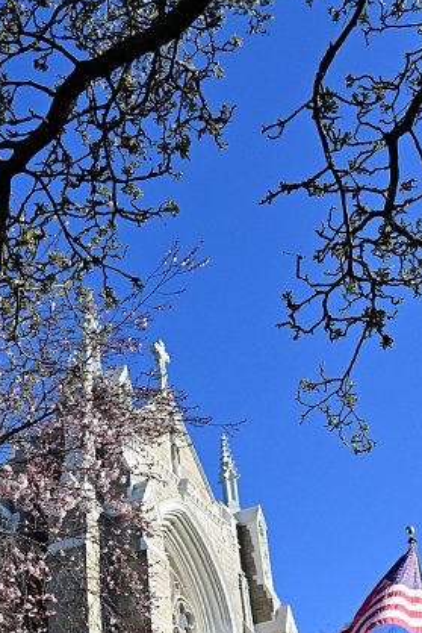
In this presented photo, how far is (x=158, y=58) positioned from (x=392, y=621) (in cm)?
1551

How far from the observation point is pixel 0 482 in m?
9.90

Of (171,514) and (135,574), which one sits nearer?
(135,574)

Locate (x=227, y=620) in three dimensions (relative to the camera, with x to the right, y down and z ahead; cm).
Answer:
(47, 773, 2521)

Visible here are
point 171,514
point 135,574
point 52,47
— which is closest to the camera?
point 52,47

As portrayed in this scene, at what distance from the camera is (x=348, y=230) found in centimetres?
560

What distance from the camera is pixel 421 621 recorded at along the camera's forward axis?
1905 centimetres

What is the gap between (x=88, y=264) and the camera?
5.35 meters

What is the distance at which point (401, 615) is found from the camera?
1896cm

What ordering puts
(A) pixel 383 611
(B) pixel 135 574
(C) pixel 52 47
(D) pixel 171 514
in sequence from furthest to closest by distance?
(D) pixel 171 514
(A) pixel 383 611
(B) pixel 135 574
(C) pixel 52 47

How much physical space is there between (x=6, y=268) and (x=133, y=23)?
1561mm

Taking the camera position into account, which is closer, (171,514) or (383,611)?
(383,611)

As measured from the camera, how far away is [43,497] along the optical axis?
10.8 meters

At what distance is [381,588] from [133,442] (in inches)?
353

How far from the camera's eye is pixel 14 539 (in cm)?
1118

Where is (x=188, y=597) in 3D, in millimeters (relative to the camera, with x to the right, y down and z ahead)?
(-533, 7136, 25156)

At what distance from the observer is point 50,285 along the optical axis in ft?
18.6

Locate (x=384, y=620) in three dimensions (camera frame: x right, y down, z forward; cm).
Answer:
(330, 572, 1892)

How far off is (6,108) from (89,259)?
34.6 inches

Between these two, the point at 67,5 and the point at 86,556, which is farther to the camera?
the point at 86,556

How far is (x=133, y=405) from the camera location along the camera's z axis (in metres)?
10.9

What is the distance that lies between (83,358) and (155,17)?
453 cm

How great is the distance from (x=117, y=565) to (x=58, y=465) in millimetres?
6215
